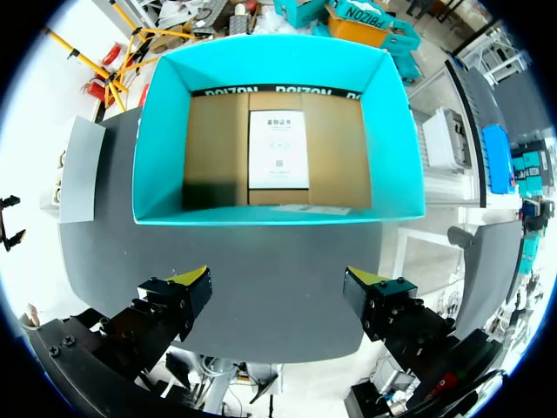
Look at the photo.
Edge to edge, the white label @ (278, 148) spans 4.5 in.
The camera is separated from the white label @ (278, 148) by 13.7 in.
